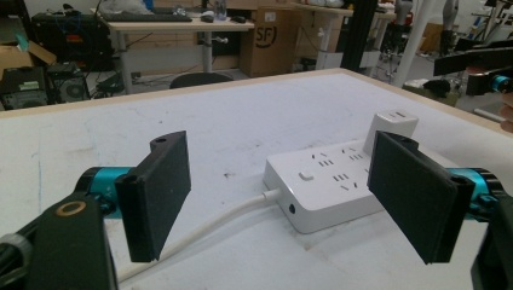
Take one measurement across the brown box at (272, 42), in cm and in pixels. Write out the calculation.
Real span: about 58.4 cm
Endpoints: (241, 40), (295, 44)
Apparent span = sqrt((295 - 241)^2 + (44 - 40)^2) = 54 px
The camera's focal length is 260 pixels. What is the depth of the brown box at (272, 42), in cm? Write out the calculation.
Distance from the camera = focal length * real span / apparent span = 260 * 58.4 / 54 = 281.2 cm
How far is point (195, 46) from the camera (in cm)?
187.7
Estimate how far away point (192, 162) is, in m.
0.31
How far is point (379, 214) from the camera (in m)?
0.27
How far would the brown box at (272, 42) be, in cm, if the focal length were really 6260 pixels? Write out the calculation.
Distance from the camera = focal length * real span / apparent span = 6260 * 58.4 / 54 = 6770.1 cm
